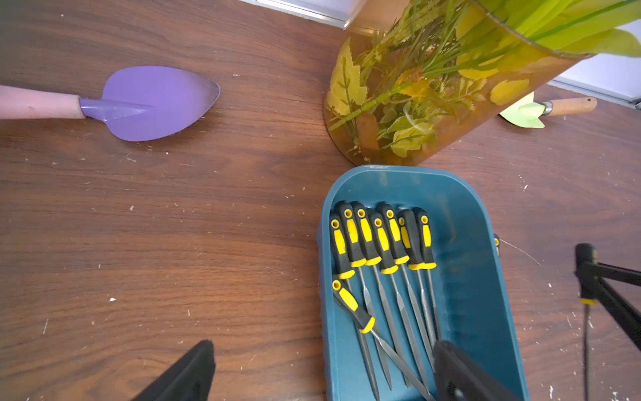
In gripper-forward terms, how far away is the vase from the tips? (in meters)
=> 0.131
After going 0.3 metres forward, am I still short of the purple trowel? Write 1 for yes and 0 for no.
=> 0
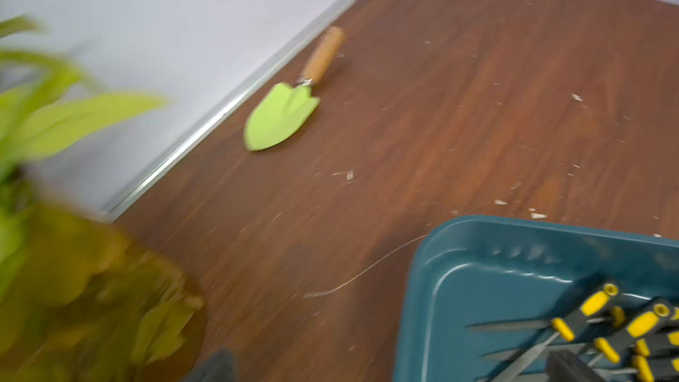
In gripper-forward terms, how far away is the wooden handle from the tips? (in meters)
=> 0.392
After going 0.14 metres forward, am I still short of the green trowel? Write 1 for yes and 0 for no.
=> 1
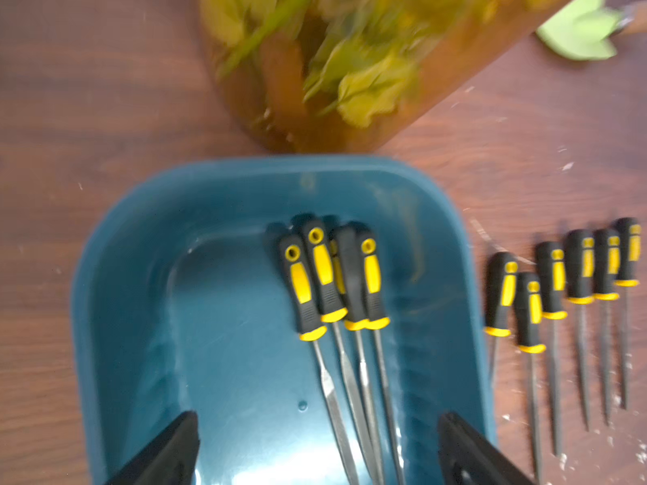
In gripper-forward terms, how far away is the green trowel from the tips? (in meters)
=> 0.261
